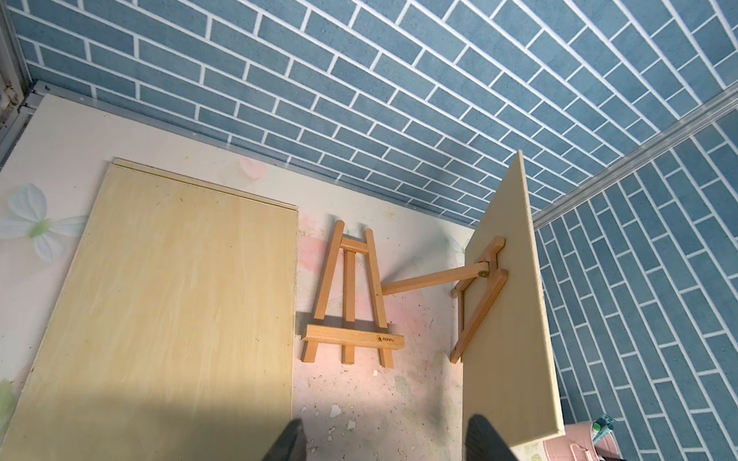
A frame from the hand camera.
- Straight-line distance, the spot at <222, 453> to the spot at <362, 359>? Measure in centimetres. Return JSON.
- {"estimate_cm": 25.2}
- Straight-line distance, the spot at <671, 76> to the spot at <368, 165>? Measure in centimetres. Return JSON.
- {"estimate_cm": 64.5}
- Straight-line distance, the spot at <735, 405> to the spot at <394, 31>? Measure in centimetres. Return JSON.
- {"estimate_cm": 92.0}
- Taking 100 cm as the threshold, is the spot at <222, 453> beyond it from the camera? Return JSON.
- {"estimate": false}
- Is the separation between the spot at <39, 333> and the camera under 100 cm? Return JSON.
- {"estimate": true}
